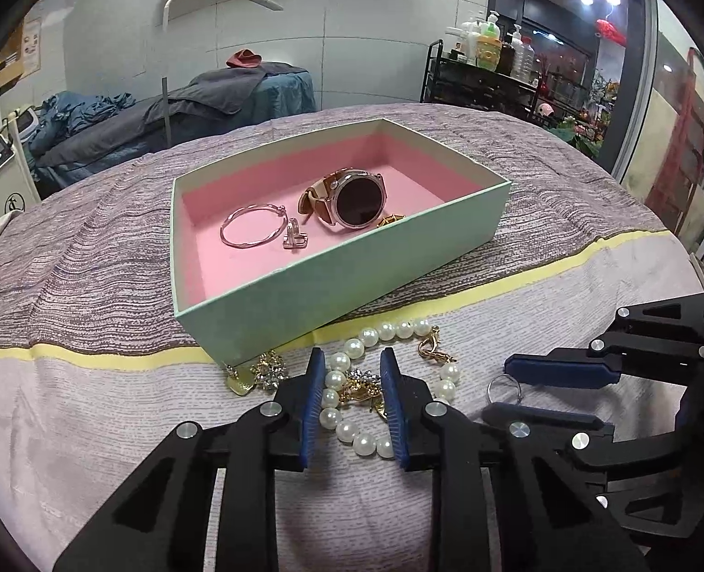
**Question:** how far away is the small clip at 296,235 from the camera in this shot
Measure in inches. Leave out the unit.
**Answer:** 7.6

**Question:** I want to know how far the mint box at 352,281 is from the camera. Measure in inches. Leave out the unit.
**Answer:** 5.2

**Question:** Estimate the distance between the camera and the watch at 356,201. Measure in inches. Leave out the unit.
**Answer:** 7.2

**Question:** Which has the larger distance to the camera, point 301,378 or the gold brooch at 256,375?
**Answer:** gold brooch at 256,375

**Question:** Estimate the camera's range to point 443,348. Measure in inches. Leave out the unit.
**Answer:** 5.3

